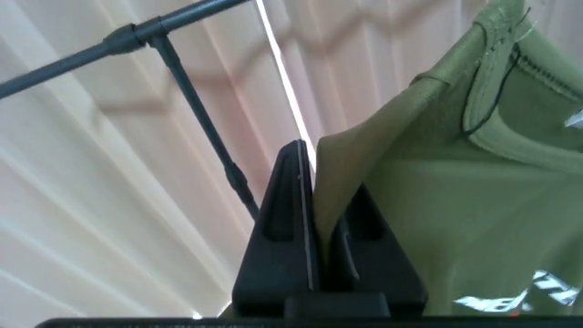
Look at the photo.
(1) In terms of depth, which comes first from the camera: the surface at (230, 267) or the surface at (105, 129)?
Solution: the surface at (105, 129)
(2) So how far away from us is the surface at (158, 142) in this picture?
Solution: 28.3 inches
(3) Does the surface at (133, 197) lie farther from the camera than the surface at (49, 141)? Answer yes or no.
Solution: yes
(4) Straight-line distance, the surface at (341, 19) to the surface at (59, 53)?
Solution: 21.6 inches
